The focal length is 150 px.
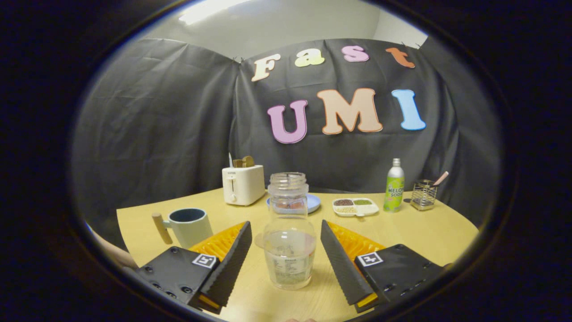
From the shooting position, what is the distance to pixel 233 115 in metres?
1.083

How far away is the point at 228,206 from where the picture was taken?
0.472 m

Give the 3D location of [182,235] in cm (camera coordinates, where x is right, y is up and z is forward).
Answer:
(-16.4, -12.2, 15.6)

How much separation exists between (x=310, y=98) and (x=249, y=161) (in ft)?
1.812

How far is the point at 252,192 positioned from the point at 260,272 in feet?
1.181

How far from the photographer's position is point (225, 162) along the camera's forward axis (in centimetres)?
103.7

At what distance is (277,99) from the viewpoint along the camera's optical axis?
2.912 ft

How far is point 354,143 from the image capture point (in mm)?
670

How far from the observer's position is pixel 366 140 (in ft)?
2.092

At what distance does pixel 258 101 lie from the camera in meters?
0.968

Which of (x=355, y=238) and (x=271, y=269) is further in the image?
(x=271, y=269)

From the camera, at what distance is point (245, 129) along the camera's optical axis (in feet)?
3.378

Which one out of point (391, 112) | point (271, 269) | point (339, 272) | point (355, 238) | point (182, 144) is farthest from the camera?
point (182, 144)

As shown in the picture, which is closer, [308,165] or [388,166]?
[388,166]

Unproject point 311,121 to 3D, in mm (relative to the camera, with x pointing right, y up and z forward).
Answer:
(125, 289, 773)

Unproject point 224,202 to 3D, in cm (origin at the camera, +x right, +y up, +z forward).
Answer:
(-24.9, -15.9, 51.2)

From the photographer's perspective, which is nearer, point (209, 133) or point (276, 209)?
point (276, 209)

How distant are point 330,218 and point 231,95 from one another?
1265mm

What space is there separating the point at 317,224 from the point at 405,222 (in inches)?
9.44

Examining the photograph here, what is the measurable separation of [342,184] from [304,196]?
650 millimetres

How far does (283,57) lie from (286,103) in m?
0.537

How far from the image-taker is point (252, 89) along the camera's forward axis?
0.998 meters

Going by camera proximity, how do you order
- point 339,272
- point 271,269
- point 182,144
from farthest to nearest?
point 182,144
point 271,269
point 339,272
